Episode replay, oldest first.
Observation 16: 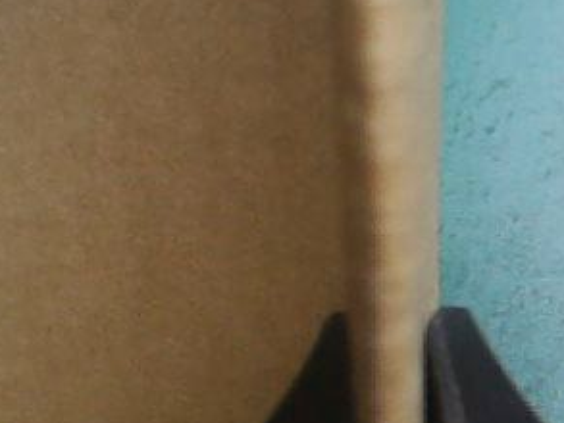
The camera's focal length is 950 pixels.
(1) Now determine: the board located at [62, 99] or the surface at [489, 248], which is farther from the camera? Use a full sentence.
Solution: Ranking the board located at [62, 99] and the surface at [489, 248] by depth, the farther comes out as the surface at [489, 248].
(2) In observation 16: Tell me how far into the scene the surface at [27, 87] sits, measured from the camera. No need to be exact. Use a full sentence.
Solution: Seen from the camera, the surface at [27, 87] lies at a depth of 17 centimeters.
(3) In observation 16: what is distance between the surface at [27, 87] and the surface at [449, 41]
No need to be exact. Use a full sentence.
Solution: Taking depth into account, the surface at [27, 87] and the surface at [449, 41] are 28 centimeters apart.
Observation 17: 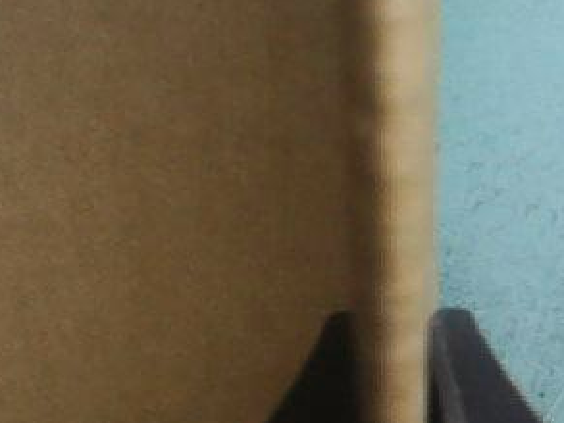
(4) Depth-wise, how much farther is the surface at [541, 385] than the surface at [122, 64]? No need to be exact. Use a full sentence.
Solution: In this image, the surface at [541, 385] is behind the surface at [122, 64] by roughly 19 centimeters.
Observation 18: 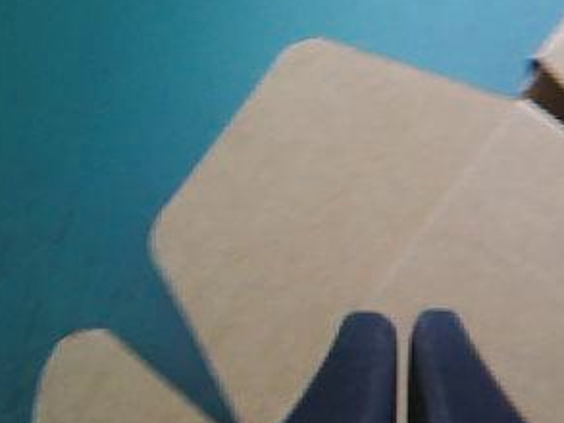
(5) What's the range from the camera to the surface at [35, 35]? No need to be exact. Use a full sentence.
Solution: Along the camera's viewing axis, the surface at [35, 35] is 53 centimeters out.
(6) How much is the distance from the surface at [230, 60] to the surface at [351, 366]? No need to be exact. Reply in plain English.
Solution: Straight-line distance, the surface at [230, 60] to the surface at [351, 366]: 42 centimeters.
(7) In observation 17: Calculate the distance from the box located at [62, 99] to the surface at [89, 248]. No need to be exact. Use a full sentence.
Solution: The distance from the box located at [62, 99] to the surface at [89, 248] is 3 centimeters.
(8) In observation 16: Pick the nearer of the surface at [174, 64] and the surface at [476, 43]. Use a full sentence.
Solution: The surface at [174, 64] and the surface at [476, 43] differ in depth, and the closer of them is the surface at [174, 64].
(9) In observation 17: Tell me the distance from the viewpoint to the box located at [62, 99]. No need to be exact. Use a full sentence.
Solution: Relative to the camera, the box located at [62, 99] sits at a depth of 17 centimeters.
